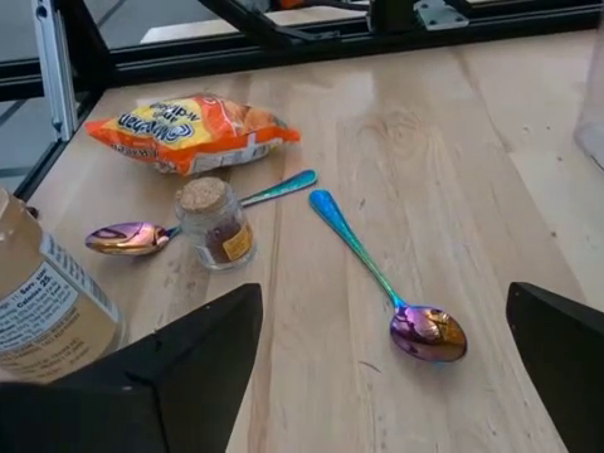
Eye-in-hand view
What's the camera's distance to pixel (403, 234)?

About 11 inches

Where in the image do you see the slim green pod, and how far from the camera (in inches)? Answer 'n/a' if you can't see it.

n/a

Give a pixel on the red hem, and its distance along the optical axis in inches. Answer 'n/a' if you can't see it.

n/a

